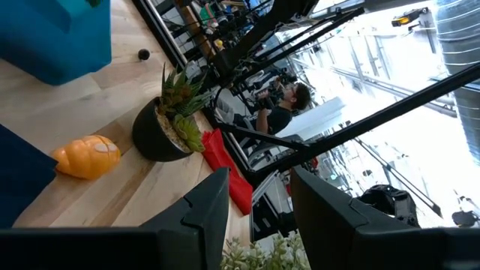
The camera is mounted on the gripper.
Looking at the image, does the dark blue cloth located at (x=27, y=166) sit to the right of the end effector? nope
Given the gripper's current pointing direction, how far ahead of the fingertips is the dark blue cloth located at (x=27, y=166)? 8 centimetres
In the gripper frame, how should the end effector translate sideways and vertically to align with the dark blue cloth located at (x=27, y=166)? 19 centimetres left / 3 centimetres down
